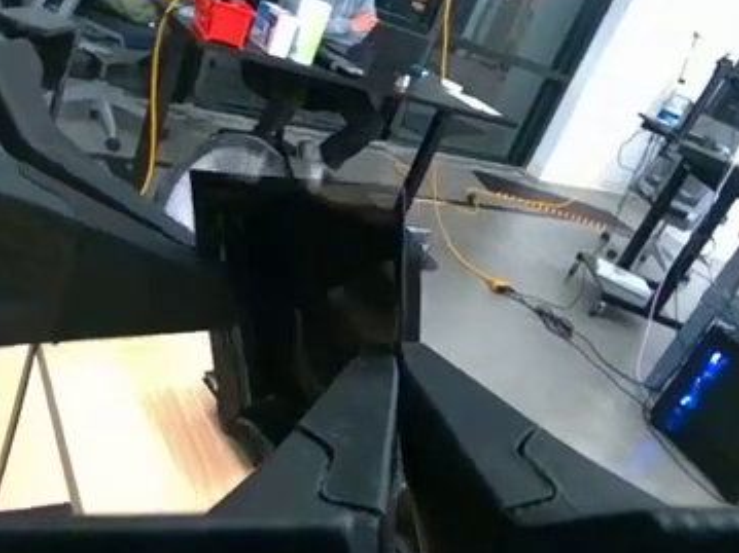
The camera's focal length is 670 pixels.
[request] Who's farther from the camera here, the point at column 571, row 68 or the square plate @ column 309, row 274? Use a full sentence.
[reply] Between the point at column 571, row 68 and the square plate @ column 309, row 274, the object deeper in the scene is the point at column 571, row 68.
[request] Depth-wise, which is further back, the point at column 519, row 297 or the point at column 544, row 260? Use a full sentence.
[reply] Of the pair the point at column 519, row 297 and the point at column 544, row 260, the one farther out is the point at column 544, row 260.
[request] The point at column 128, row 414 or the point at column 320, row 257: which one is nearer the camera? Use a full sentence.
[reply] Comparing the point at column 128, row 414 and the point at column 320, row 257, the smaller distance from the camera belongs to the point at column 320, row 257.
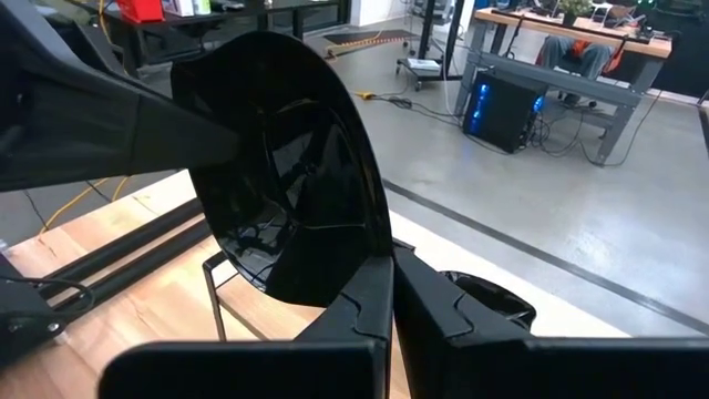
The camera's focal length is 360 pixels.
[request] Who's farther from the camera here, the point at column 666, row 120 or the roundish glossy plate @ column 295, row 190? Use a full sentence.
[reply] Between the point at column 666, row 120 and the roundish glossy plate @ column 295, row 190, the object deeper in the scene is the point at column 666, row 120.
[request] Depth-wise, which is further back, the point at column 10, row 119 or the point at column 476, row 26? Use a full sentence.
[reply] Of the pair the point at column 10, row 119 and the point at column 476, row 26, the one farther out is the point at column 476, row 26.
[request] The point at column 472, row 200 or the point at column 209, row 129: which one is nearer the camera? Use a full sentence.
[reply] Comparing the point at column 472, row 200 and the point at column 209, row 129, the smaller distance from the camera belongs to the point at column 209, row 129.
